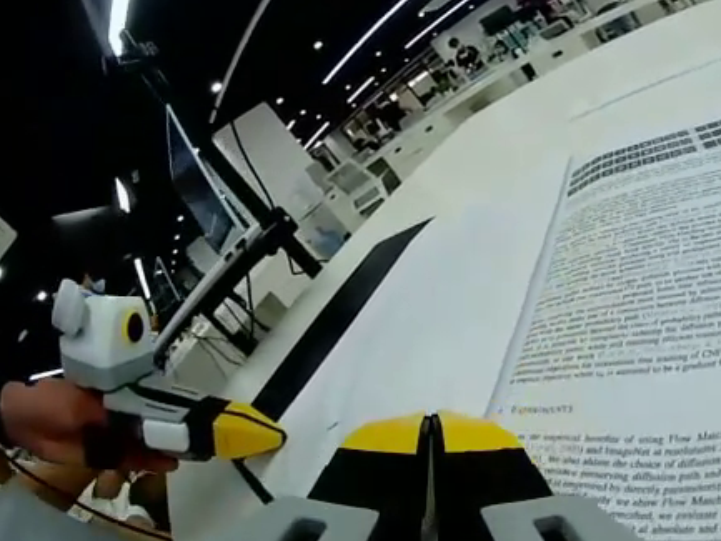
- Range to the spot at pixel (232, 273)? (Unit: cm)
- It's about 51.6 centimeters away.
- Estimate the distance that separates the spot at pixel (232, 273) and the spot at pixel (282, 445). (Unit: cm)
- About 34.9 centimeters.
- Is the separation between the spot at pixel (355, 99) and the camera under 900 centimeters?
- Yep
